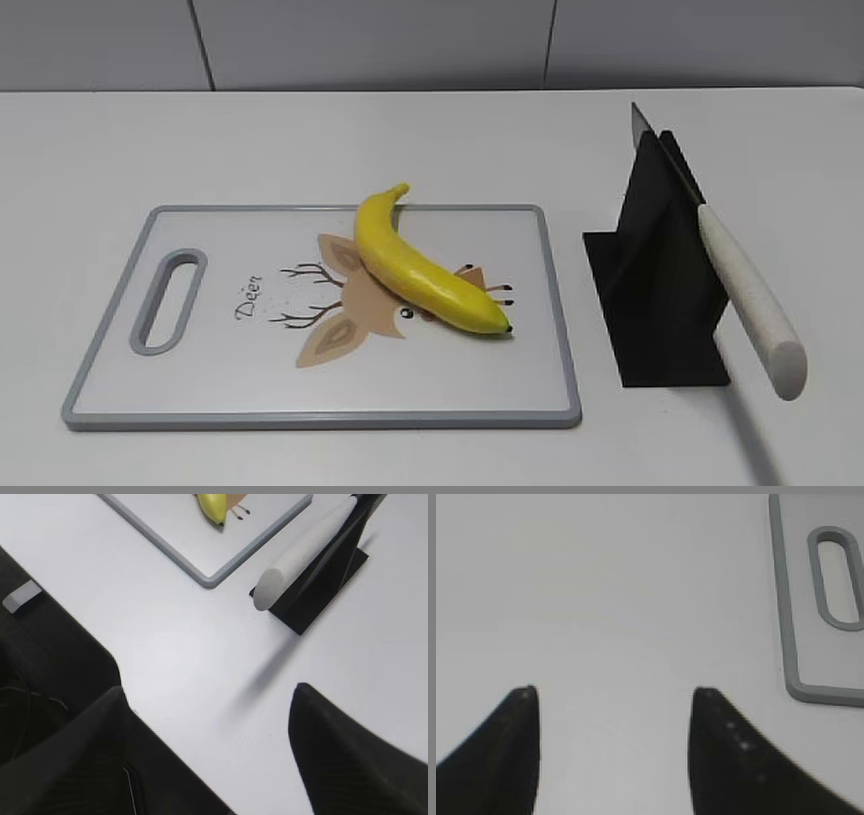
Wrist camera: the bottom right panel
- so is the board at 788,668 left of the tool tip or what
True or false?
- False.
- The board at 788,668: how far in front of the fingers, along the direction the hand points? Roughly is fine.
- 23 centimetres forward.
